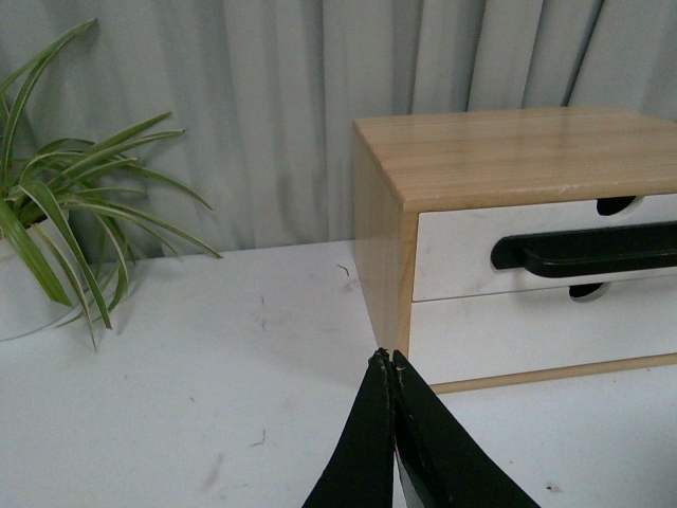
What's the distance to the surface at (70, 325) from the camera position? Estimated at 20.0 inches.
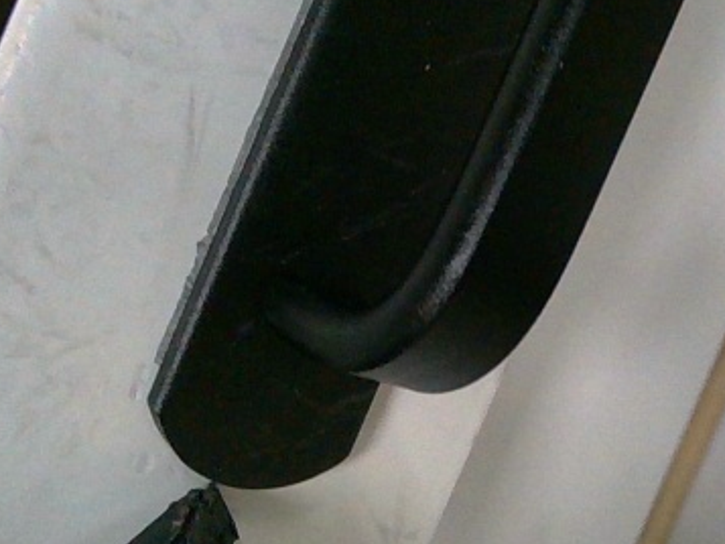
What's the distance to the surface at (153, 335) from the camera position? Estimated at 3.7 inches.
